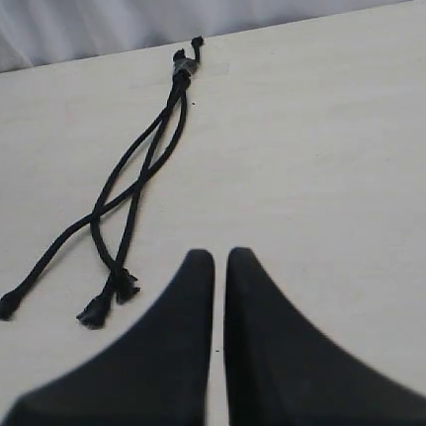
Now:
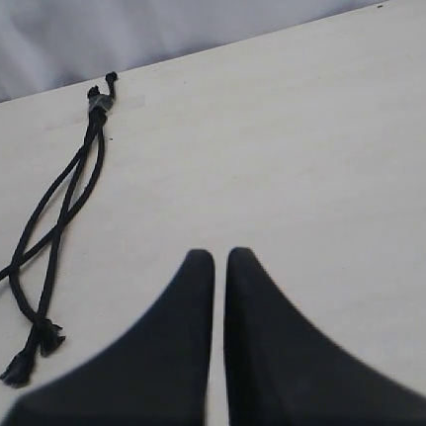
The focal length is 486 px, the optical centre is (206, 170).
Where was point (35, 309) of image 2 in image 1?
[113, 258]
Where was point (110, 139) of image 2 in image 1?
[192, 104]
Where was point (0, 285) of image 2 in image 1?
[81, 231]
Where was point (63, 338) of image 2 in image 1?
[138, 289]
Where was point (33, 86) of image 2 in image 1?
[121, 44]
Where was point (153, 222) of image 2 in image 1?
[231, 190]
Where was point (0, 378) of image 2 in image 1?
[77, 317]
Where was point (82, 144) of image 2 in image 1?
[165, 106]
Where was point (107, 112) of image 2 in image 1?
[191, 76]
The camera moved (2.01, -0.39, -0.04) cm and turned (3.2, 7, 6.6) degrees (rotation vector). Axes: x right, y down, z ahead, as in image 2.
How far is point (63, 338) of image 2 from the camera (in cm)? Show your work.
In image 1: (138, 289)
Lens distortion: small
With the camera's turn undone = (138, 289) rotated by (-3.2, -7, -6.6) degrees = (91, 332)
Shift in x = 91 − 63 = 28 px
Pixels from centre = 91 − 206 = -115 px
Depth = (focal length × move right − pixels from centre × move ahead) / shift = (486 × 2.01 − (-115) × (-0.04)) / 28 = (976.86 − 4.6) / 28 = 972.26 / 28 = 34.7 cm
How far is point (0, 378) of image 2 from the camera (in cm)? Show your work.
In image 1: (77, 317)
Lens distortion: small
With the camera's turn undone = (77, 317) rotated by (-3.2, -7, -6.6) degrees = (29, 372)
Shift in x = 29 − 0 = 29 px
Pixels from centre = 29 − 206 = -177 px
Depth = (focal length × move right − pixels from centre × move ahead) / shift = (486 × 2.01 − (-177) × (-0.04)) / 29 = (976.86 − 7.08) / 29 = 969.78 / 29 = 33.4 cm
